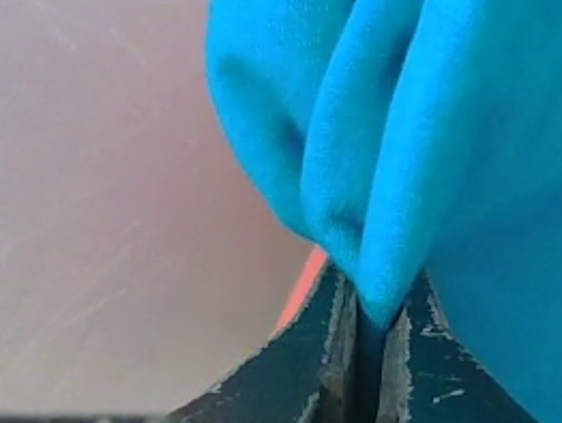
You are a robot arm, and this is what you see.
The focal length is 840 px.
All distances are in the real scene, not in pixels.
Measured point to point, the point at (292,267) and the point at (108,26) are 17.9 centimeters apart.
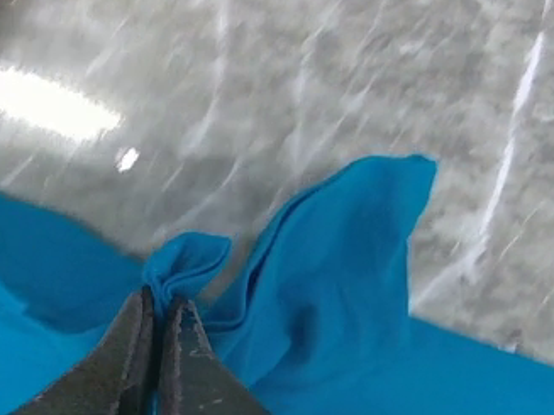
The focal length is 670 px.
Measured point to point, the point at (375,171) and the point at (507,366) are 10.2 centimeters apart.
